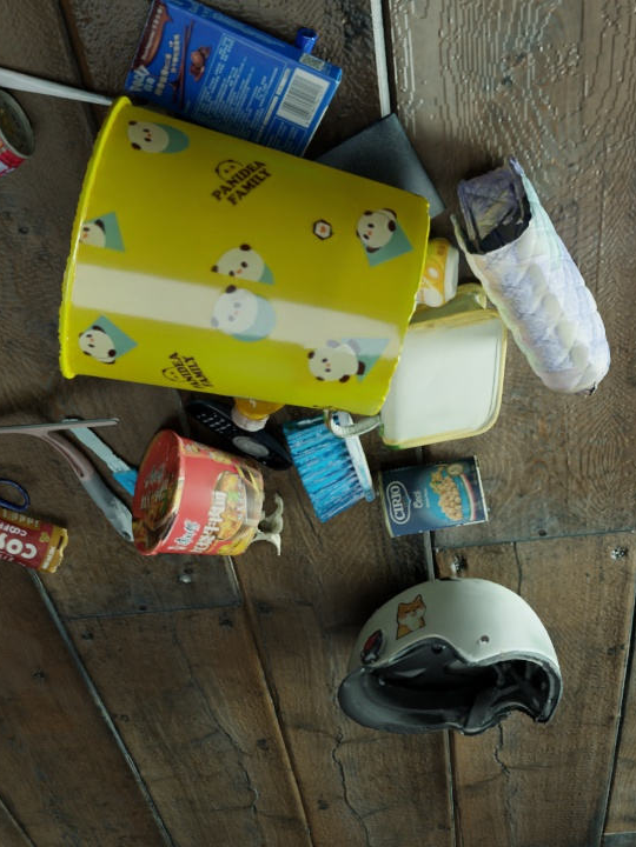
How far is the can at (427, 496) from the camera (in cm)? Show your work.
Opposite edges: (382, 505), (482, 488)
Actual size across the line of sight ≈ 11.3 cm
Size in pixels = √((482 − 382)² + (505 − 488)²) = 101 px
Focal length ≈ 1080 px
Depth = focal length × actual size / size in pixels = 1080 × 11.3 / 101 = 120.8 cm
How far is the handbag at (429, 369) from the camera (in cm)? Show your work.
Opposite edges: (473, 283), (346, 435)
Actual size across the line of sight ≈ 19.4 cm
Size in pixels = √((473 − 346)² + (435 − 283)²) = 198 px
Depth = focal length × actual size / size in pixels = 1080 × 19.4 / 198 = 105.8 cm
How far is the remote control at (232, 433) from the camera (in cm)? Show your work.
Opposite edges: (191, 399), (291, 466)
Actual size across the line of sight ≈ 13.0 cm
Size in pixels = √((291 − 191)² + (466 − 399)²) = 120 px
Depth = focal length × actual size / size in pixels = 1080 × 13.0 / 120 = 117.0 cm
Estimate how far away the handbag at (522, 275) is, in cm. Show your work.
Opposite edges: (474, 177), (592, 392)
Actual size across the line of sight ≈ 21.7 cm
Size in pixels = √((592 − 474)² + (392 − 177)²) = 245 px
Depth = focal length × actual size / size in pixels = 1080 × 21.7 / 245 = 95.7 cm
